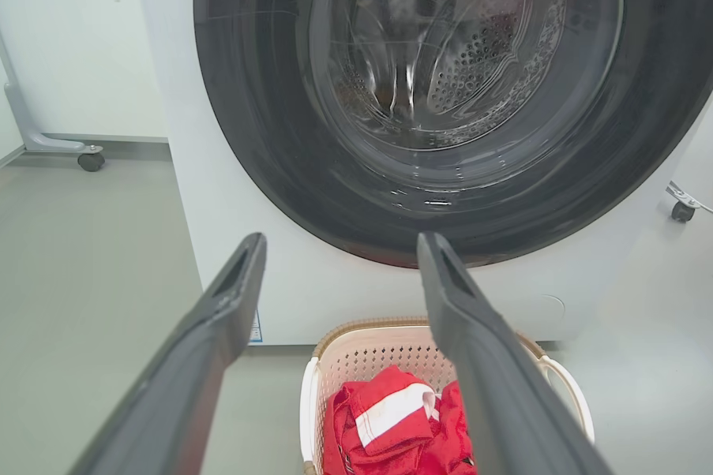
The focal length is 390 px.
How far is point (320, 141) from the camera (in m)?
0.41
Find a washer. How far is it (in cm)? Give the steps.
Pixel: (445, 82)
Edges: (169, 137), (688, 137)
Size in the image = 688 - 169 = 519 px
True size ≈ 54.3 cm
Distance from the camera = focal length * true size / size in the image = 390 * 54.3 / 519 = 40.8 cm
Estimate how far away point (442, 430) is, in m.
0.44
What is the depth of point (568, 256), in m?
0.53
